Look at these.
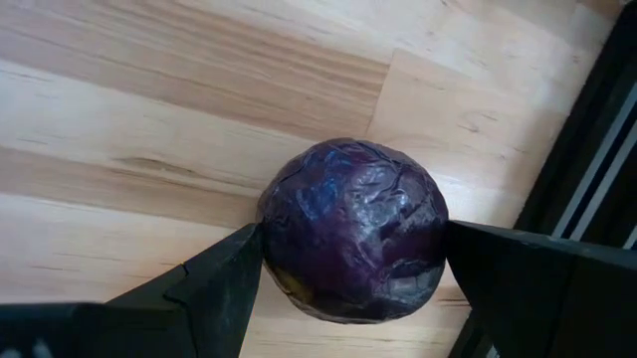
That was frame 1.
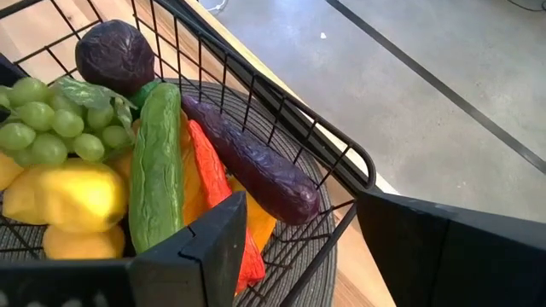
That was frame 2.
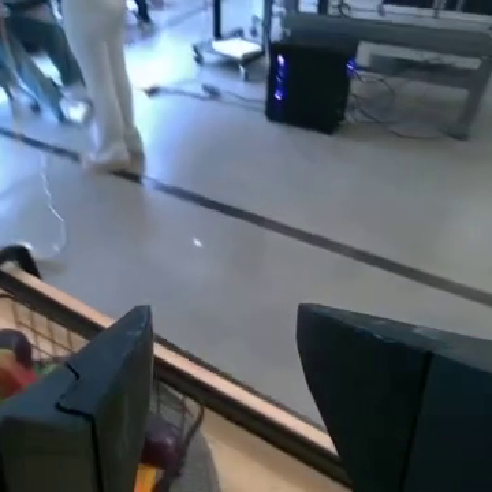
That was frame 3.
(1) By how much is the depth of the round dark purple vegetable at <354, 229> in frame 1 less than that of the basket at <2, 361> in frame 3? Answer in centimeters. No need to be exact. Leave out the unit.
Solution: 34
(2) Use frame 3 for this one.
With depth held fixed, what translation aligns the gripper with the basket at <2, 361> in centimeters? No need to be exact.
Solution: left 19, down 20
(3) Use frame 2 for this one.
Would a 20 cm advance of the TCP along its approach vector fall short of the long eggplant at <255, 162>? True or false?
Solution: false
